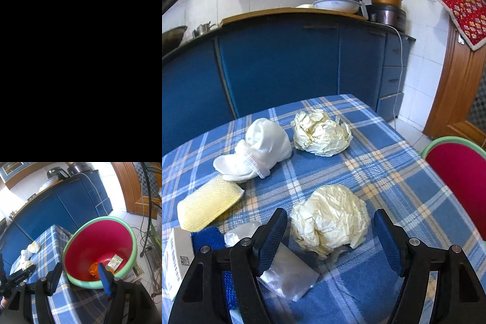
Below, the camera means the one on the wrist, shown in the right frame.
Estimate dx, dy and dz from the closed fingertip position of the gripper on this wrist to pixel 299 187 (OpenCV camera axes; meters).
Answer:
(-0.030, -0.017, 0.016)

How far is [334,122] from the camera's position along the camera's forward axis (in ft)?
0.49

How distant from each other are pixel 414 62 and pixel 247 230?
1294 millimetres

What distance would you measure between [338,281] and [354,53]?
2.453 ft

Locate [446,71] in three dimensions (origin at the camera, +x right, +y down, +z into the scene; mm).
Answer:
(792, -623, 634)

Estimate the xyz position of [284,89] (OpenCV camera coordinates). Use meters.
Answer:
(-0.138, -0.250, 0.473)

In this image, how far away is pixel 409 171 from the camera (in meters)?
0.15

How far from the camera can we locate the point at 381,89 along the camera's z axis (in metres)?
0.84

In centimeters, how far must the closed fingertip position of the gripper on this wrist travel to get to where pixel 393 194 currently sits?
6.0

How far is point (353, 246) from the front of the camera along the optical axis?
8.7 cm

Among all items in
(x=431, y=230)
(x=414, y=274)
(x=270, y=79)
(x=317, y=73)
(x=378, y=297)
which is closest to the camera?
(x=414, y=274)

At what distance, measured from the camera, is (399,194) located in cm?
13.2

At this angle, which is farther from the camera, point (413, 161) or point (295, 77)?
point (295, 77)

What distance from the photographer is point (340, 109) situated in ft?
0.82

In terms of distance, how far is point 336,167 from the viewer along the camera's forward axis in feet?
0.52

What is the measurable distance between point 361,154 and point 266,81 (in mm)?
413

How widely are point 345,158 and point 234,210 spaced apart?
0.13 meters

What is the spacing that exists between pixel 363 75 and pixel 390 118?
0.57 m

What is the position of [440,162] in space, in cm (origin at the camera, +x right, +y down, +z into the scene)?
(23.7, -0.2, 24.8)

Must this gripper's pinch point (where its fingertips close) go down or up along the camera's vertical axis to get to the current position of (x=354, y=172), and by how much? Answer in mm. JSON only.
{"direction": "up", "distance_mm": 31}

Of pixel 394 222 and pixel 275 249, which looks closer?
pixel 275 249

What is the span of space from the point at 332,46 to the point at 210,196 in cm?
61.0

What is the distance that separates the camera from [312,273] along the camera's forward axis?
0.08m

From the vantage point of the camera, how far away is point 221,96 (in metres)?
0.34

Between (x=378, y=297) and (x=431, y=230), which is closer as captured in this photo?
(x=378, y=297)

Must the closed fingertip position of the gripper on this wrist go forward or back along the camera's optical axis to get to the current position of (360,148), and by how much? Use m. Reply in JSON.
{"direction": "forward", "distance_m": 0.050}

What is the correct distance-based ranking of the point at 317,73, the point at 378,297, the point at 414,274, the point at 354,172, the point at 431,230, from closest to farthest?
the point at 414,274, the point at 378,297, the point at 431,230, the point at 354,172, the point at 317,73
